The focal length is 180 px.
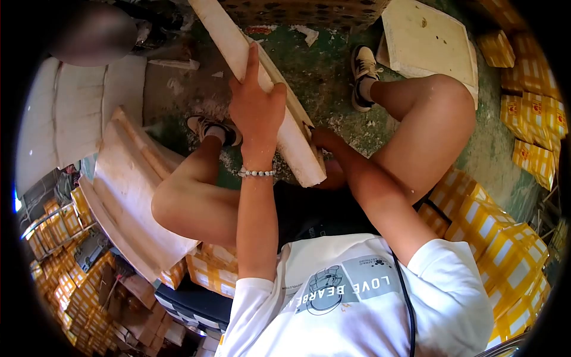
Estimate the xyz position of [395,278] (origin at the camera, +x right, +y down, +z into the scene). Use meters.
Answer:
(0.151, 0.147, 0.215)

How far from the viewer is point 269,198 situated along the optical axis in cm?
31.4

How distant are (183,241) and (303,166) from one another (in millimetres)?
549

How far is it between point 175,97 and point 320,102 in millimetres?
708

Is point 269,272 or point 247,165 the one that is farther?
point 269,272

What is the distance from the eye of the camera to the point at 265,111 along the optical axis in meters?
0.263

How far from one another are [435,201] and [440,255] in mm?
793

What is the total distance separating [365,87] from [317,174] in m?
0.415

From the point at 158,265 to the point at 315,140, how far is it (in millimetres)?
885

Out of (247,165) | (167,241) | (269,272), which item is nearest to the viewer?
(247,165)

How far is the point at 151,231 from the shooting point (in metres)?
0.537

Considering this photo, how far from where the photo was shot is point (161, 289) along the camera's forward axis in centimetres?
98.5

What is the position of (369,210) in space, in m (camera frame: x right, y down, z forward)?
(0.143, 0.058, 0.326)

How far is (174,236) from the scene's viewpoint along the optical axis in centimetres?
55.6

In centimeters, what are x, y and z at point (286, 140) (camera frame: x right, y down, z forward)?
(-1.5, -7.1, 32.1)

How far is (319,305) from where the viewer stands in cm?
22.5

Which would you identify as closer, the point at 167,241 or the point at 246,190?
the point at 246,190

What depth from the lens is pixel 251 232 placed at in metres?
0.310

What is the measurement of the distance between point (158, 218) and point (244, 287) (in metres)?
0.228

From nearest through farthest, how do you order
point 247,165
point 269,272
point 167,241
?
point 247,165
point 269,272
point 167,241

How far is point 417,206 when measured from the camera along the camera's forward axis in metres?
0.821

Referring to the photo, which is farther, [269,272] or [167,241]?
[167,241]

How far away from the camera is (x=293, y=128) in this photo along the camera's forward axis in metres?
0.309
